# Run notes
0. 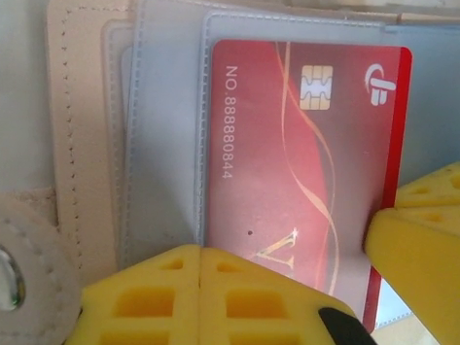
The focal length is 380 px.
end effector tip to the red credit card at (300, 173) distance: 3 cm
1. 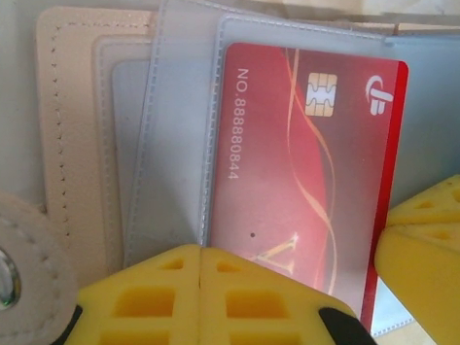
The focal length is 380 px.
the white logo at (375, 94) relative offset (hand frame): Right 5 cm, up 3 cm, forward 3 cm
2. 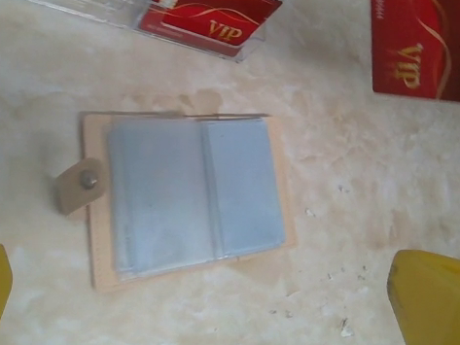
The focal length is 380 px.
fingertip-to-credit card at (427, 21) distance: 17 cm
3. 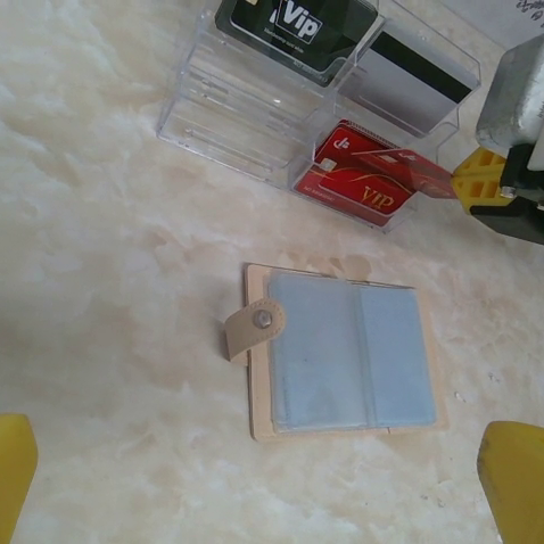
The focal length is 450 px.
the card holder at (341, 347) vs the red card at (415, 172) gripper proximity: The card holder
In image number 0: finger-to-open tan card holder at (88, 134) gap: 4 cm
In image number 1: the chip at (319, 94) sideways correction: Right 3 cm
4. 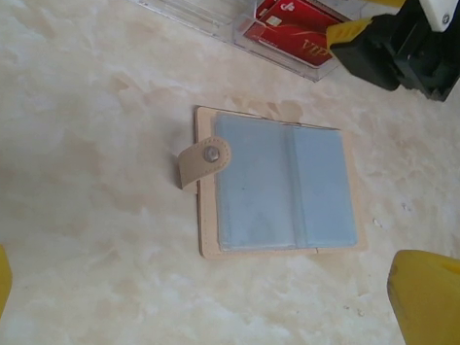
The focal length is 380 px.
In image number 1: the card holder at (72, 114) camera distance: 8 cm
